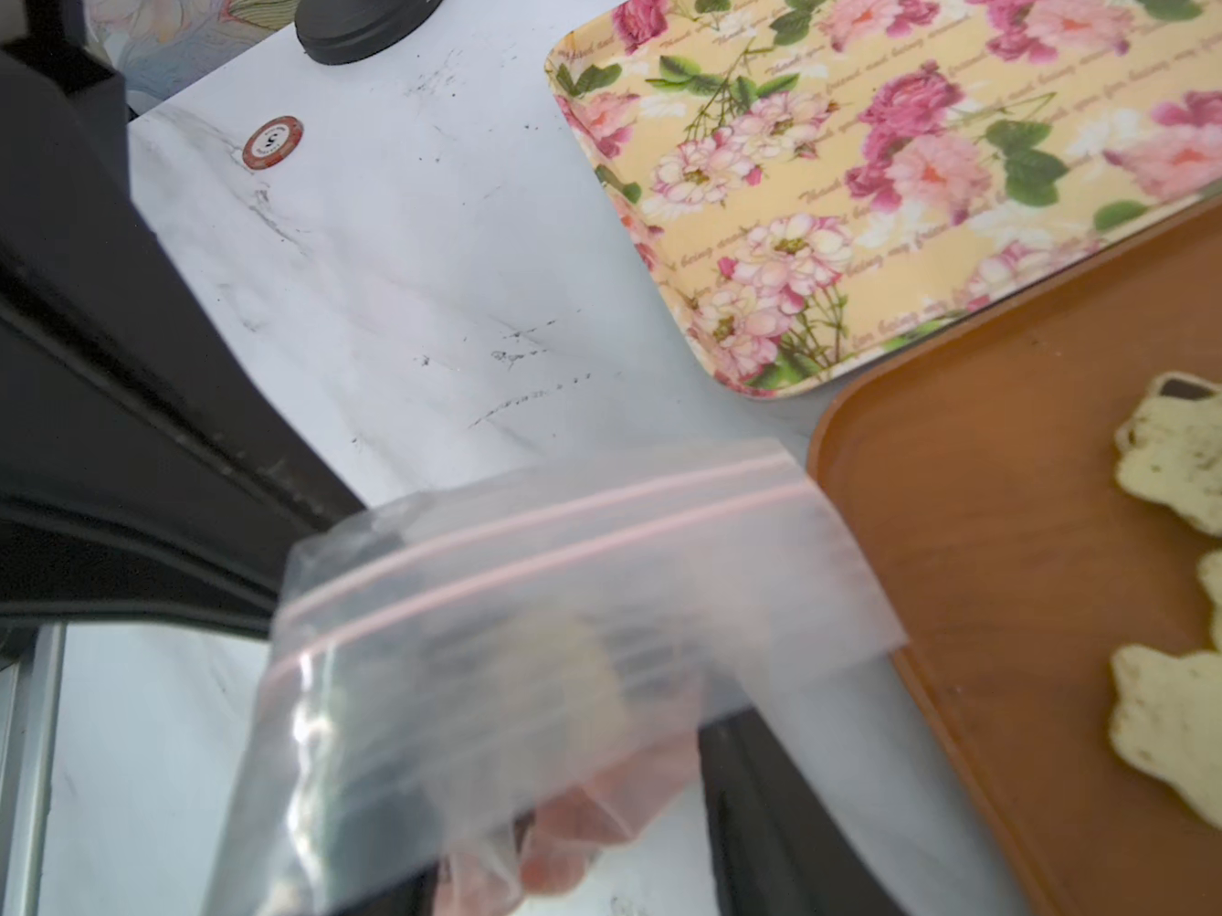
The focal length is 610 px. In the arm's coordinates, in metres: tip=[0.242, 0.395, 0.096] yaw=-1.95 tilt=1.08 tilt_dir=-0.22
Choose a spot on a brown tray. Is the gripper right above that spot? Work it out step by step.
Brown tray: at (1030, 509)
Going straight down, the gripper lands at: (666, 757)
Error right in the picture ≈ 0.100 m
Error up in the picture ≈ 0.052 m
Picture right, in the arm's axes = (cos(yaw), sin(yaw)) = (cos(-1.95), sin(-1.95)) = (-0.370, -0.929)
Picture up, in the arm's axes = (-sin(yaw), cos(yaw)) = (0.929, -0.370)
Move = error right × picture right + error up × picture up = 0.100 × (-0.370, -0.929) + 0.052 × (0.929, -0.370) = (0.011, -0.112) m
Goal = tip + move = (0.242, 0.395) + (0.011, -0.112) = (0.253, 0.283) m
Distance to move = √(0.011² + (-0.112)²) = 0.113 m
Lined up (within 0.02 m)? 0.113 ≥ 0.02, so no
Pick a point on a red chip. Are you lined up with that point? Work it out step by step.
Red chip: at (276, 139)
Going straight down, the gripper lands at: (666, 757)
Error right in the picture ≈ -0.213 m
Error up in the picture ≈ 0.303 m
Picture right, in the arm's axes = (cos(yaw), sin(yaw)) = (cos(-1.95), sin(-1.95)) = (-0.370, -0.929)
Picture up, in the arm's axes = (-sin(yaw), cos(yaw)) = (0.929, -0.370)
Move = error right × picture right + error up × picture up = -0.213 × (-0.370, -0.929) + 0.303 × (0.929, -0.370) = (0.360, 0.086) m
Goal = tip + move = (0.242, 0.395) + (0.360, 0.086) = (0.602, 0.481) m
Distance to move = √(0.360² + 0.086²) = 0.370 m
Lined up (within 0.02 m)? 0.370 ≥ 0.02, so no
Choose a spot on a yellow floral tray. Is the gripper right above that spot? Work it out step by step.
Yellow floral tray: at (1025, 44)
Going straight down, the gripper lands at: (666, 757)
Error right in the picture ≈ 0.154 m
Error up in the picture ≈ 0.213 m
Picture right, in the arm's axes = (cos(yaw), sin(yaw)) = (cos(-1.95), sin(-1.95)) = (-0.370, -0.929)
Picture up, in the arm's axes = (-sin(yaw), cos(yaw)) = (0.929, -0.370)
Move = error right × picture right + error up × picture up = 0.154 × (-0.370, -0.929) + 0.213 × (0.929, -0.370) = (0.141, -0.222) m
Goal = tip + move = (0.242, 0.395) + (0.141, -0.222) = (0.383, 0.173) m
Distance to move = √(0.141² + (-0.222)²) = 0.263 m
Lined up (within 0.02 m)? 0.263 ≥ 0.02, so no
